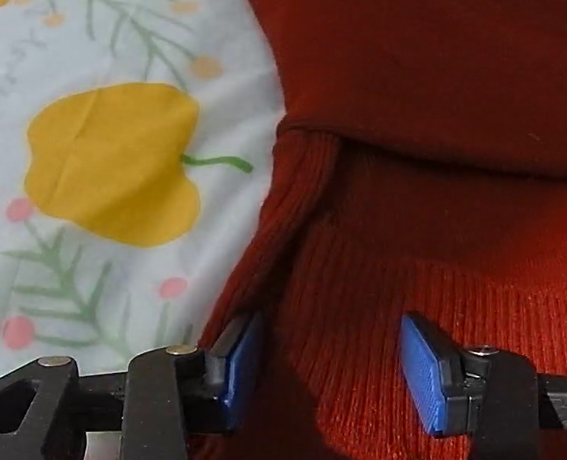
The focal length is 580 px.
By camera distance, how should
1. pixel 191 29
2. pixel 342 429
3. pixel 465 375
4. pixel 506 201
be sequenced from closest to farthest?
pixel 465 375, pixel 342 429, pixel 506 201, pixel 191 29

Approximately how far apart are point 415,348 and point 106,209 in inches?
4.51

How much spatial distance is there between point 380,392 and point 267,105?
12.4cm

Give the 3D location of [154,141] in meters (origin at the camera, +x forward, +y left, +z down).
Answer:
(0.211, 0.048, -0.032)

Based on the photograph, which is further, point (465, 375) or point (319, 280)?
point (319, 280)

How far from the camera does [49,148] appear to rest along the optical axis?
0.20 metres

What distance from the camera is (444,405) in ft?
0.33

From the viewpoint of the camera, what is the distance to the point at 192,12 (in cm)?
25.7

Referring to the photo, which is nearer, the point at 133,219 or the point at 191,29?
the point at 133,219

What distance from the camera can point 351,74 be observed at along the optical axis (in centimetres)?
21.3

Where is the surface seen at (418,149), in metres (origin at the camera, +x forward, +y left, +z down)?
(0.206, -0.049, -0.029)

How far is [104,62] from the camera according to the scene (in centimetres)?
23.1

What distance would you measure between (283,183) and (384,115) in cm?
4.5

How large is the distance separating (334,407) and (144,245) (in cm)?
7.9

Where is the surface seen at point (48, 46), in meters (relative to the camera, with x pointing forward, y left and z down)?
(0.232, 0.104, -0.078)

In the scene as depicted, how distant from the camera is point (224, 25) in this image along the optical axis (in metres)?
0.26

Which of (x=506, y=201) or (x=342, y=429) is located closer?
(x=342, y=429)

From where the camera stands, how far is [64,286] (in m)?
0.17

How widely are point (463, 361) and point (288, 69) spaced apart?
0.492ft

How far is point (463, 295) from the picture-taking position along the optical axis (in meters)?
0.19

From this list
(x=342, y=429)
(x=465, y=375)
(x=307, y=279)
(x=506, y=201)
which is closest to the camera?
(x=465, y=375)

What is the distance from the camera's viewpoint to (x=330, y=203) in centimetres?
20.0

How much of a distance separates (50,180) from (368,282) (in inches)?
4.49
